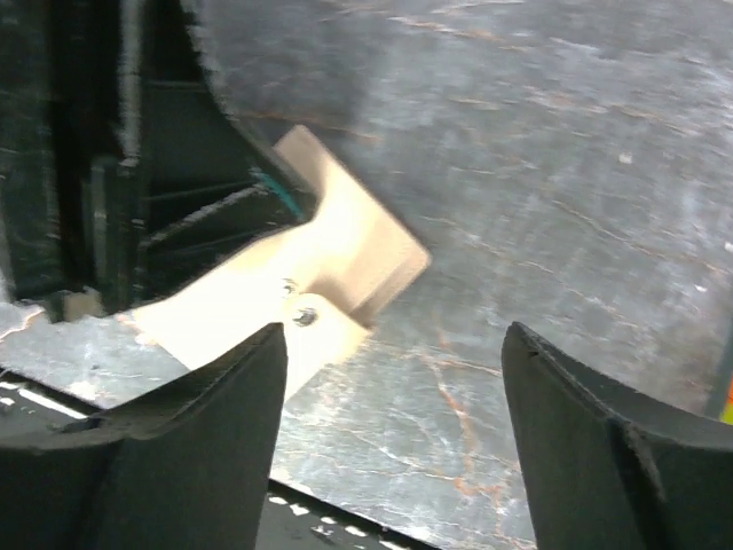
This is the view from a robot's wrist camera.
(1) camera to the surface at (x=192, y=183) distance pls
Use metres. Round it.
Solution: Depth: 0.15 m.
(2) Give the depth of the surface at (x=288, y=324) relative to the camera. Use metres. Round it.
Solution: 0.22 m, roughly.
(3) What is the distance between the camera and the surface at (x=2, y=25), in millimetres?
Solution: The depth is 85 mm.
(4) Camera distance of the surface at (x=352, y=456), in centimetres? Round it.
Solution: Roughly 26 cm.
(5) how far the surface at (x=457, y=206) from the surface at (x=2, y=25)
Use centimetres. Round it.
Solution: Around 17 cm, point to point.
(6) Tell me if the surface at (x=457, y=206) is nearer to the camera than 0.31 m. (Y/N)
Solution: Y
